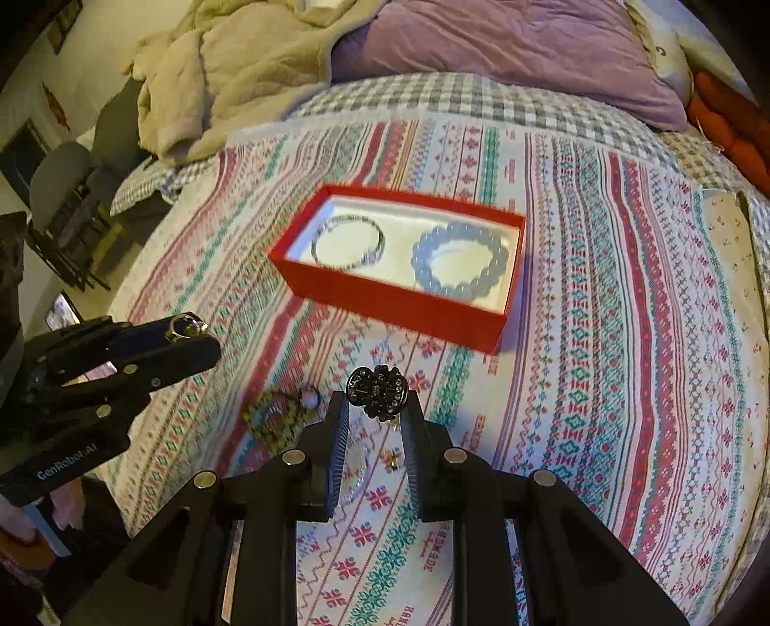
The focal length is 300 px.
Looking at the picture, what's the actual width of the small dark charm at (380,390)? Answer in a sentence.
My estimate is 1 inch.

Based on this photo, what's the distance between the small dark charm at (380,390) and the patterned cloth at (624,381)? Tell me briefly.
Estimated: 8 inches.

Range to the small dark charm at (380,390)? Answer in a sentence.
It's roughly 5 inches from the lens.

